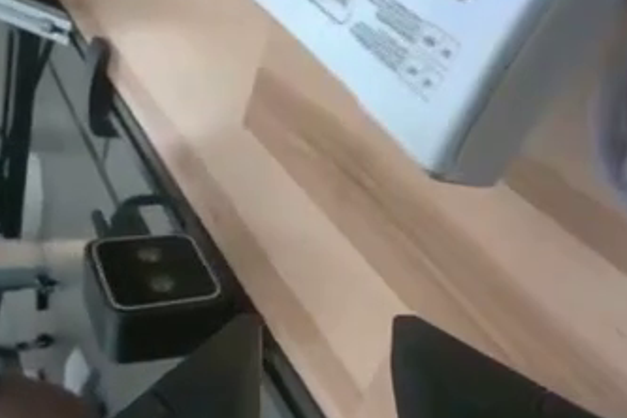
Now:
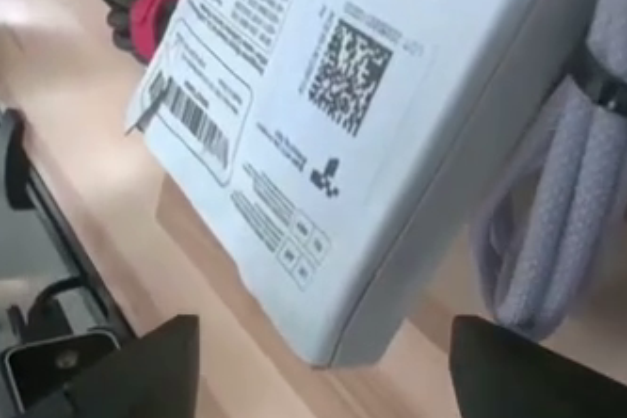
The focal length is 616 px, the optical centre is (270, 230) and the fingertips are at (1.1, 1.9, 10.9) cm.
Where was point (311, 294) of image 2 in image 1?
[436, 102]
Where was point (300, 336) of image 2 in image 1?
[422, 143]
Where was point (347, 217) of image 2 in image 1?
[482, 14]
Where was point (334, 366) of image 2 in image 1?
[452, 176]
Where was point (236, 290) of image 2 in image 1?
[322, 178]
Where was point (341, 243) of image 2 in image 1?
[473, 43]
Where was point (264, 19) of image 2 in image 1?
out of view
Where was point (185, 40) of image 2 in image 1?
out of view
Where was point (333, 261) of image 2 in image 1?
[463, 63]
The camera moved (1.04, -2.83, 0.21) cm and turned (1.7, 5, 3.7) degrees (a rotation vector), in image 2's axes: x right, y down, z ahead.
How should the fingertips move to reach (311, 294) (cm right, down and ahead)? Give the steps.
Same point in image 1: (436, 102)
Lens distortion: small
Without the rotation = (436, 102) rotated by (-1.7, -5, -3.7) degrees = (371, 115)
Disparity in y = 115 − 294 = -179 px
Pixels from centre = 115 − 230 = -115 px
Depth = (focal length × move down − pixels from centre × move ahead) ÷ disparity = (616 × (-2.83) − (-115) × 0.21) ÷ (-179) = (-1743.28 − (-24.15)) ÷ (-179) = -1719.13 ÷ (-179) = 9.6 cm
Right of the camera = (x − centre x) × depth ÷ focal length = (311 − 270) × 9.6 ÷ 616 = 0.6 cm
Down from the camera = (y − centre y) × depth ÷ focal length = (294 − 230) × 9.6 ÷ 616 = 1.0 cm
Offset = (right, down, depth) − fingertips = (0.6, 1.0, 9.6) − (1.1, 1.9, 10.9) = (-0.5, -0.9, -1.3) cm
Between the fingers? maybe
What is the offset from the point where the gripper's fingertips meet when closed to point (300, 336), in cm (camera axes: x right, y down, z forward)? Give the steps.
Same point in image 1: (422, 143)
Lens distortion: small
Without the rotation = (422, 143) rotated by (-1.7, -5, -3.7) degrees = (360, 155)
Disparity in y = 155 − 336 = -181 px
Pixels from centre = 155 − 230 = -75 px
Depth = (focal length × move down − pixels from centre × move ahead) ÷ disparity = (616 × (-2.83) − (-75) × 0.21) ÷ (-181) = (-1743.28 − (-15.75)) ÷ (-181) = -1727.53 ÷ (-181) = 9.5 cm
Right of the camera = (x − centre x) × depth ÷ focal length = (300 − 270) × 9.5 ÷ 616 = 0.5 cm
Down from the camera = (y − centre y) × depth ÷ focal length = (336 − 230) × 9.5 ÷ 616 = 1.6 cm
Offset = (right, down, depth) − fingertips = (0.5, 1.6, 9.5) − (1.1, 1.9, 10.9) = (-0.6, -0.3, -1.4) cm
Between the fingers? yes
